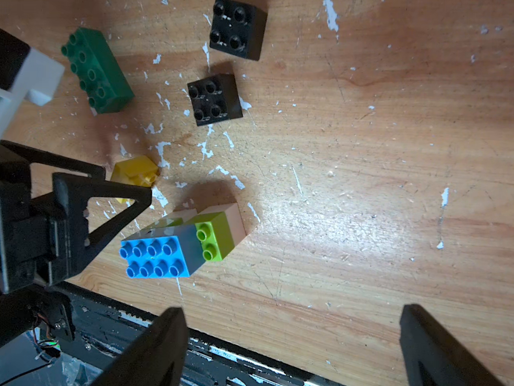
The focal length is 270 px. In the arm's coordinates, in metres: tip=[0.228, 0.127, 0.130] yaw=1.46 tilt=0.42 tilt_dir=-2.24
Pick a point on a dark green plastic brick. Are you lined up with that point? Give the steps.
Dark green plastic brick: pixel (86, 51)
Spot straight below the gripper: (349, 203)
Error right in the picture ≈ -0.231 m
Error up in the picture ≈ 0.109 m
Picture right, in the arm's axes = (cos(yaw), sin(yaw)) = (cos(1.46), sin(1.46)) = (0.111, 0.994)
Picture up, in the arm's axes = (-sin(yaw), cos(yaw)) = (-0.994, 0.111)
Move = error right · picture right + error up · picture up = -0.231 · (0.111, 0.994) + 0.109 · (-0.994, 0.111) = (-0.134, -0.218) m
Target = tip + move = (0.228, 0.127) + (-0.134, -0.218) = (0.094, -0.091) m
Length of the move = √((-0.134)² + (-0.218)²) = 0.256 m
Lined up (within 0.02 m)? 0.256 ≥ 0.02, so no
